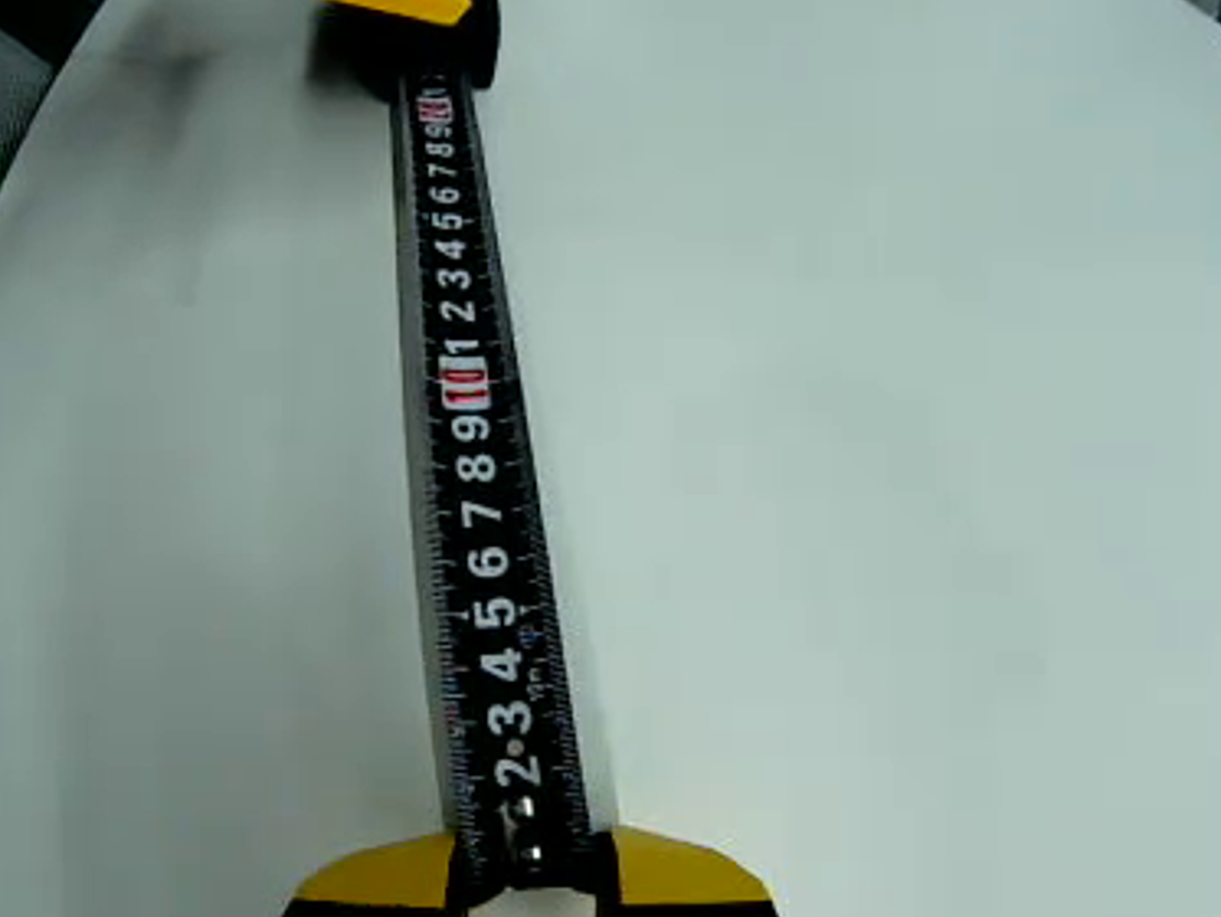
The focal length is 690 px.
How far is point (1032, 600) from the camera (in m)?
0.136
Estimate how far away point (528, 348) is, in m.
0.159
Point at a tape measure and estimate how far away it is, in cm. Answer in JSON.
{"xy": [495, 636], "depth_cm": 11.8}
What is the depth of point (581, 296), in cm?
16.3
